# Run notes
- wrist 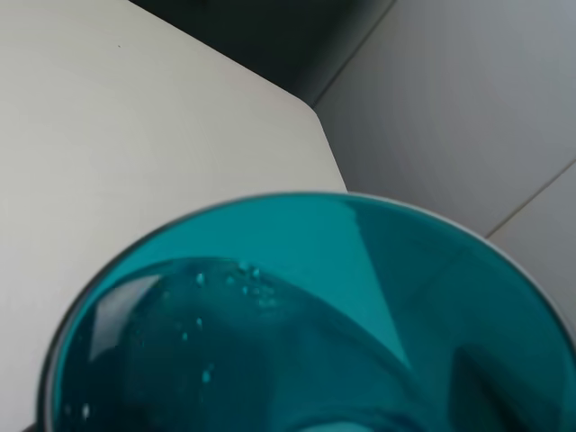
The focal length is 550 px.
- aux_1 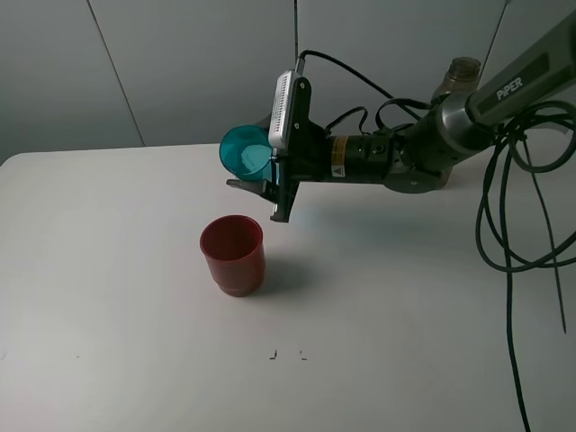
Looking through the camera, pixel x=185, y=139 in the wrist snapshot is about 41cm away.
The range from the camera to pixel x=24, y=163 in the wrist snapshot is 29cm.
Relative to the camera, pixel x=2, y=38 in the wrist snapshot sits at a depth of 36cm.
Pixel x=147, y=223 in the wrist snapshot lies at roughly 32cm from the camera.
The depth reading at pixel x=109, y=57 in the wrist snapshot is 43cm.
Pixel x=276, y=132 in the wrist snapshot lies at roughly 52cm from the camera.
